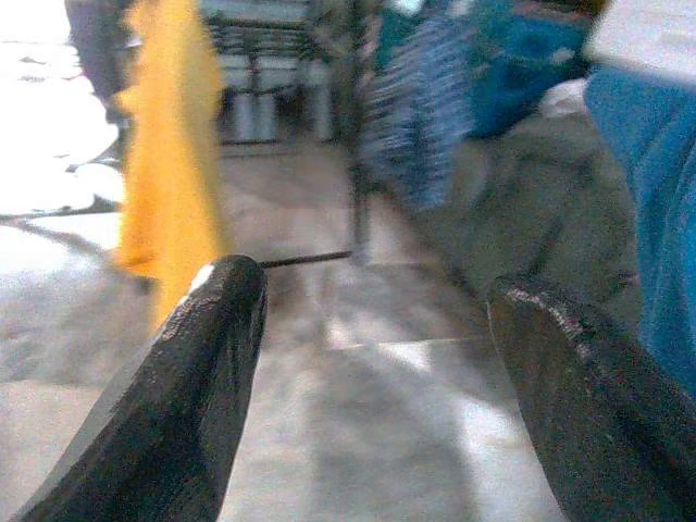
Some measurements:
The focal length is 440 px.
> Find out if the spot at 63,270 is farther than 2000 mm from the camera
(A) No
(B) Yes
A
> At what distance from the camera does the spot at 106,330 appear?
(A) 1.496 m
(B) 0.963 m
B
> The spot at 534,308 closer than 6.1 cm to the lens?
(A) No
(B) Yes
A
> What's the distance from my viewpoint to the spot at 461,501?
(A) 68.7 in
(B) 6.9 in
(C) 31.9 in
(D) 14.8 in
C
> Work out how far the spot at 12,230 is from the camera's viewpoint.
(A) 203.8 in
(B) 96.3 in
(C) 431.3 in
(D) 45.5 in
D
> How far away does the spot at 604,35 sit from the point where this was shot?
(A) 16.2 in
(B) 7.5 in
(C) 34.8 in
C
